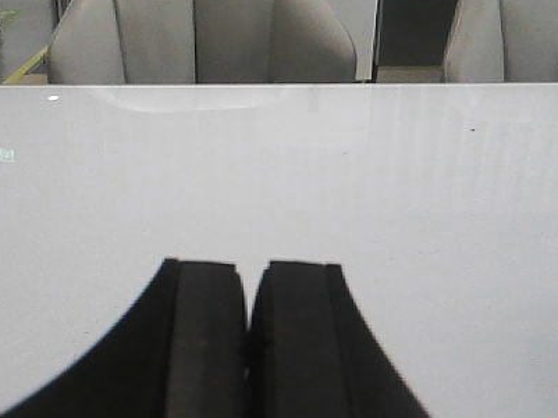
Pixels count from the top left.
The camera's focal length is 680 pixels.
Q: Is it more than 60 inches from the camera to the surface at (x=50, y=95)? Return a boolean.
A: false
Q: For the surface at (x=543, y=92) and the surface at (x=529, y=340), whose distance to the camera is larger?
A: the surface at (x=543, y=92)
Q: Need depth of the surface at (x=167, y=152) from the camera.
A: about 26.8 inches
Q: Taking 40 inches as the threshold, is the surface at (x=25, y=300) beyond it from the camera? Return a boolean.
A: false
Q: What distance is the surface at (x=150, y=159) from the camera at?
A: about 26.2 inches
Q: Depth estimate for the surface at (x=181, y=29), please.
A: about 44.6 inches
